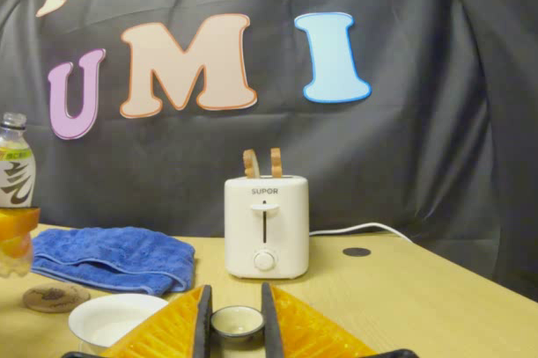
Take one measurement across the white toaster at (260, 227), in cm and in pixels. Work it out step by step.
Actual size ≈ 12.8 cm
Opposite edges: (224, 227), (308, 227)
Apparent size = 308 − 224 = 84 px
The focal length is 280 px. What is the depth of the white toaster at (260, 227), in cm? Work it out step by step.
Depth = focal length × actual size ÷ apparent size = 280 × 12.8 ÷ 84 = 42.7 cm
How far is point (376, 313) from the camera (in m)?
0.273
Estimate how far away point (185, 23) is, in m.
0.683
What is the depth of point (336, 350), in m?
0.079
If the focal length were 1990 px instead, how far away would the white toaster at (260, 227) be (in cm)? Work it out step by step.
Depth = focal length × actual size ÷ apparent size = 1990 × 12.8 ÷ 84 = 303.2 cm
